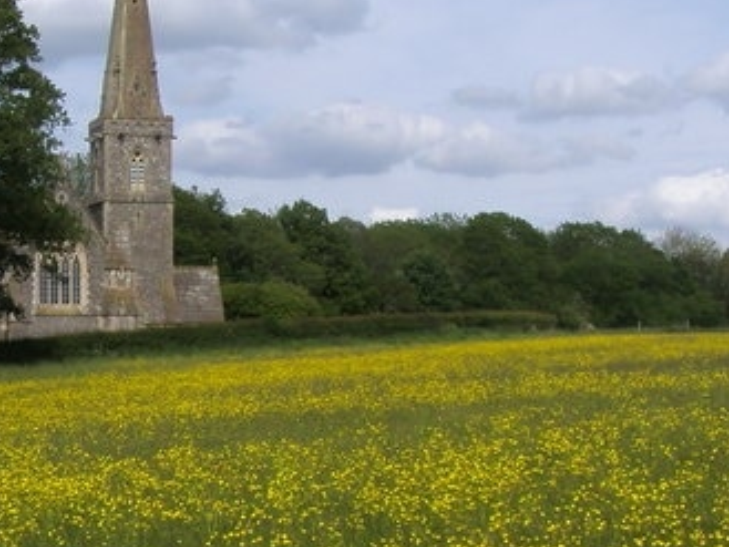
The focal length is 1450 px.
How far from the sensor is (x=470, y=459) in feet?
42.3

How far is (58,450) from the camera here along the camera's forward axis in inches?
620

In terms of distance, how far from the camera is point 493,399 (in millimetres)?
21071

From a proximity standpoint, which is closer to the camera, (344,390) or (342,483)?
(342,483)

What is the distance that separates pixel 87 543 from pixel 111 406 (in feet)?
41.9

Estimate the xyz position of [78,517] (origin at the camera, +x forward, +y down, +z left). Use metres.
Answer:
(10.84, 1.85, 2.17)

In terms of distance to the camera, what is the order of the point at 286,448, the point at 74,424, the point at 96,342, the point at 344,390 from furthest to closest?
the point at 96,342
the point at 344,390
the point at 74,424
the point at 286,448

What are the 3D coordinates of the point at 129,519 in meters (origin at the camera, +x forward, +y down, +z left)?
(10.69, 1.84, 1.75)

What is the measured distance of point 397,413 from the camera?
755 inches

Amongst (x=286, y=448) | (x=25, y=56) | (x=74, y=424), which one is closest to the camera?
(x=286, y=448)

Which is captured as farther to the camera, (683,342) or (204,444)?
(683,342)

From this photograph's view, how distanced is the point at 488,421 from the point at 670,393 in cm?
479

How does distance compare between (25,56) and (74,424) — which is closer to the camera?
(74,424)

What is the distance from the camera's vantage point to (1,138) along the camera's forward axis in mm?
36493

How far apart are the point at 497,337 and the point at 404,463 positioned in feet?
152

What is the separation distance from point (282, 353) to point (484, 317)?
21968mm

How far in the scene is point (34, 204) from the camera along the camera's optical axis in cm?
3921

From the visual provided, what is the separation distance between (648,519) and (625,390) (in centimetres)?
1267

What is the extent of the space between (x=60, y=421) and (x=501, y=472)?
9589 mm

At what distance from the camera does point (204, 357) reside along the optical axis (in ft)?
155

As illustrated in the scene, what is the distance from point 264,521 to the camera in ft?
33.6

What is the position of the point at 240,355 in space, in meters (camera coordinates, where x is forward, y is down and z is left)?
(47.38, 2.69, 4.07)

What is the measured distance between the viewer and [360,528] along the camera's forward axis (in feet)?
32.0
